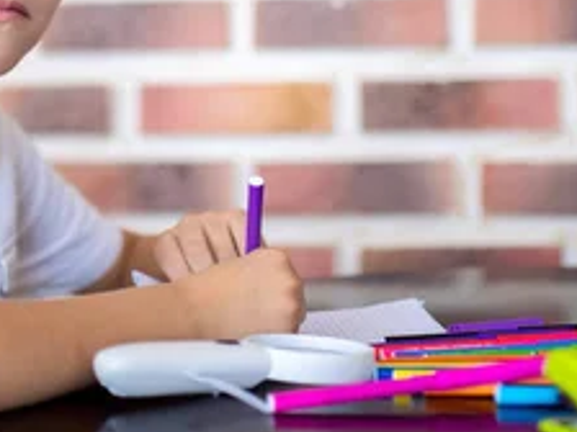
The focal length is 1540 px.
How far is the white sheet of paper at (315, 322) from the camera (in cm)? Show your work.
Edge pixels: (136, 285), (433, 315)
True span across the line of sight ≈ 23.4 cm
Span in the image = sqrt((433 - 136)^2 + (315 - 285)^2) = 299 px
Depth = focal length * true span / span in the image = 1540 * 23.4 / 299 = 120.5 cm
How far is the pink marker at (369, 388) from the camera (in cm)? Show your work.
Edge pixels: (224, 394), (543, 372)
True span across the line of sight ≈ 19.8 cm
Span in the image = sqrt((543 - 224)^2 + (394 - 372)^2) = 320 px
Depth = focal length * true span / span in the image = 1540 * 19.8 / 320 = 95.3 cm
